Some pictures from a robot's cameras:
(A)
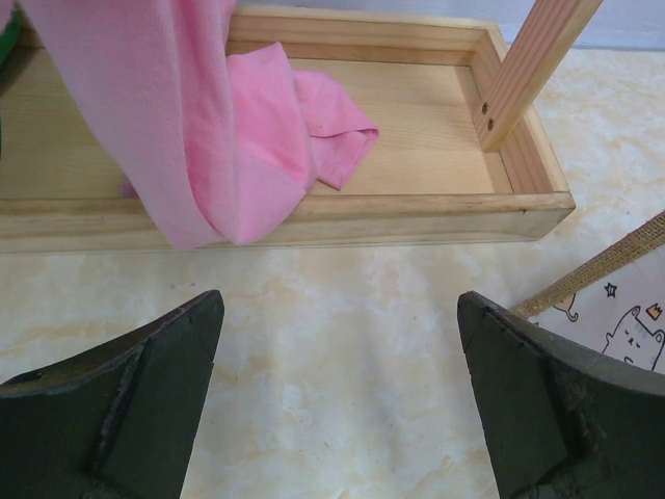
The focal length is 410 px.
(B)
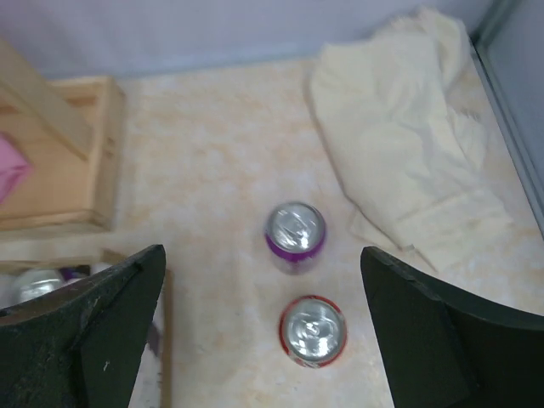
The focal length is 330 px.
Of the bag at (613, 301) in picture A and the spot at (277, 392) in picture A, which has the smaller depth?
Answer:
I'd say the bag at (613, 301) in picture A.
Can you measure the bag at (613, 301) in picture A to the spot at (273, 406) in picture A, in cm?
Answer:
21.6 cm or so.
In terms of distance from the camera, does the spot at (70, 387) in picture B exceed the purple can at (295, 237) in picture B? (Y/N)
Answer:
N.
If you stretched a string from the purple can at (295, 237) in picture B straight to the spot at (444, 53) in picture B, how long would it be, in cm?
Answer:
It's about 37.2 cm.
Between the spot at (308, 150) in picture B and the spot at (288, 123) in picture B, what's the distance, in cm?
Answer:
~5.7 cm
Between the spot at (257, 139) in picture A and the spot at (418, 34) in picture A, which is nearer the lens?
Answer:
Going with the spot at (257, 139) in picture A.
